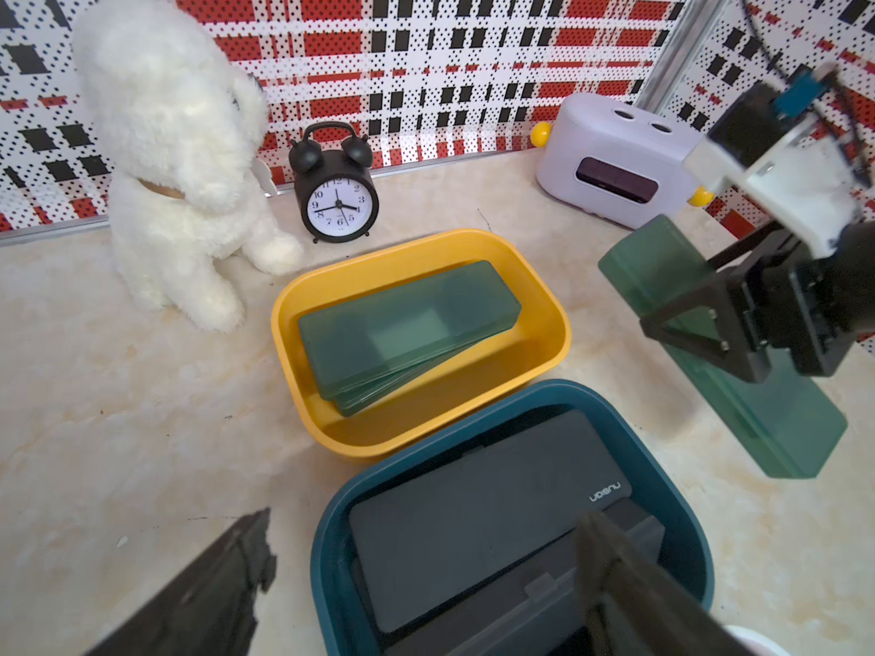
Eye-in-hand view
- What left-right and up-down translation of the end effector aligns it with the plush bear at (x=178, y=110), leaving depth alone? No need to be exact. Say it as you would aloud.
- Six inches to the left; four inches up.
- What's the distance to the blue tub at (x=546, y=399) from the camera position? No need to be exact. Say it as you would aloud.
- Twelve inches.
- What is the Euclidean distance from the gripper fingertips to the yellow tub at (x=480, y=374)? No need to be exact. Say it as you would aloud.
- Eleven inches.
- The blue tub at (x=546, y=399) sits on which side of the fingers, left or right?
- Right.
